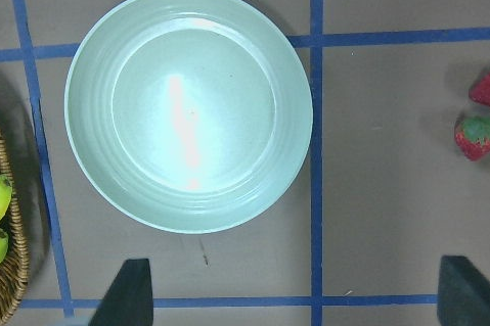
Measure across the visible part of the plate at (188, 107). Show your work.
True size ~ 19.3 cm
Edge pixels: (64, 109), (311, 109)
Size in the image = 311 - 64 = 247 px
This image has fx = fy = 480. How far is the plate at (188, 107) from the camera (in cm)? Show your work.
Distance from the camera = focal length * true size / size in the image = 480 * 19.3 / 247 = 37.5 cm
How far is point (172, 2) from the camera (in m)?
0.359
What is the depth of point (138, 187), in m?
0.404
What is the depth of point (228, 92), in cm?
38.7
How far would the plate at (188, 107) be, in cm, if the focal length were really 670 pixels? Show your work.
Distance from the camera = focal length * true size / size in the image = 670 * 19.3 / 247 = 52.4 cm
